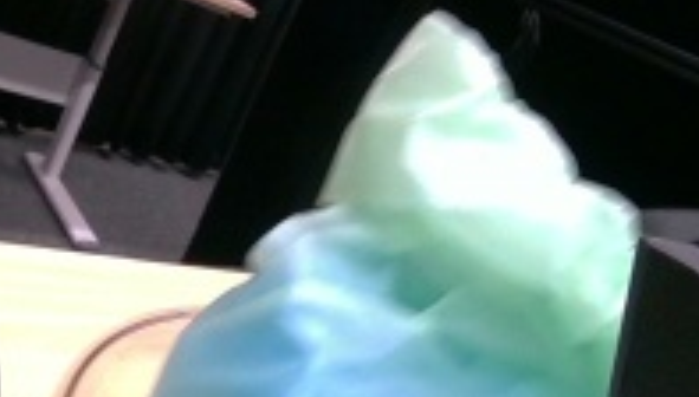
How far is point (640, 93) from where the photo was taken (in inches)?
57.70

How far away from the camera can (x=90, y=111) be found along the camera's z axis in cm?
249.9

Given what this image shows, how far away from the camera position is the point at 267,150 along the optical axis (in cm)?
165.7

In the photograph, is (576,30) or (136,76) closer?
(576,30)

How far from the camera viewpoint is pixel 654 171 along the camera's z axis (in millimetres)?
1404

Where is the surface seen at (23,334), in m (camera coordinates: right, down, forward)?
(-0.189, 0.079, 0.423)

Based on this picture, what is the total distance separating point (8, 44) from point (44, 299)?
170.3 centimetres

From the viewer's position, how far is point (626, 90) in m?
1.48

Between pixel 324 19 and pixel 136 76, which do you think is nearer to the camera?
pixel 324 19

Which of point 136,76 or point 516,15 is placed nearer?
point 516,15

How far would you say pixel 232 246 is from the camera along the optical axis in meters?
1.72

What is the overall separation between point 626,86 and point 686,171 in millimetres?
206

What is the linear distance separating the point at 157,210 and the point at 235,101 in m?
0.56

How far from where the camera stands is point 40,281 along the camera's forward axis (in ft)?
1.57

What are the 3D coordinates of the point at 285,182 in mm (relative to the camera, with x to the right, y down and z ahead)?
(-146, -34, 1707)

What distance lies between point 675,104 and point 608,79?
0.14 metres

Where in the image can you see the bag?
(409, 384)

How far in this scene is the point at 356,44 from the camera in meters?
1.64
